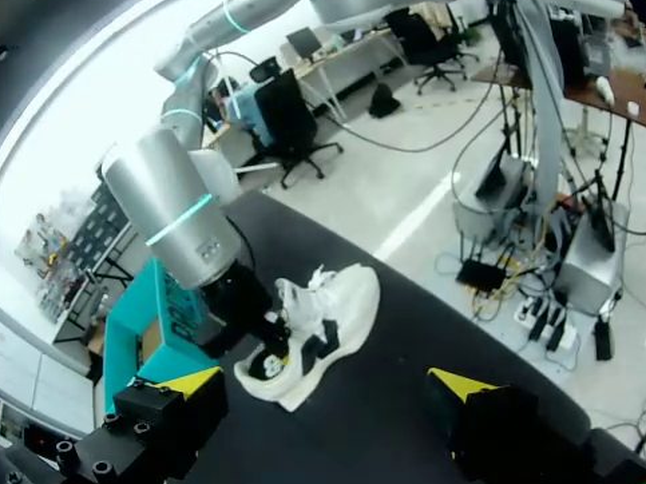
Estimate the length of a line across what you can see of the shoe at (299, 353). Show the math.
Actual span ≈ 24.2 cm
Opposite edges: (276, 401), (341, 270)
Span in the image = √((341 - 276)² + (401 - 270)²) = 146 px
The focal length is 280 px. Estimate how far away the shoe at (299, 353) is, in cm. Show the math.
Depth = focal length × actual span / span in the image = 280 × 24.2 / 146 = 46.4 cm
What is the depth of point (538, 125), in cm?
61.7
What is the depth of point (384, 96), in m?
2.46
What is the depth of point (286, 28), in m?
2.54
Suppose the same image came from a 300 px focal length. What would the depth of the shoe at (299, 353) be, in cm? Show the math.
Depth = focal length × actual span / span in the image = 300 × 24.2 / 146 = 49.7 cm
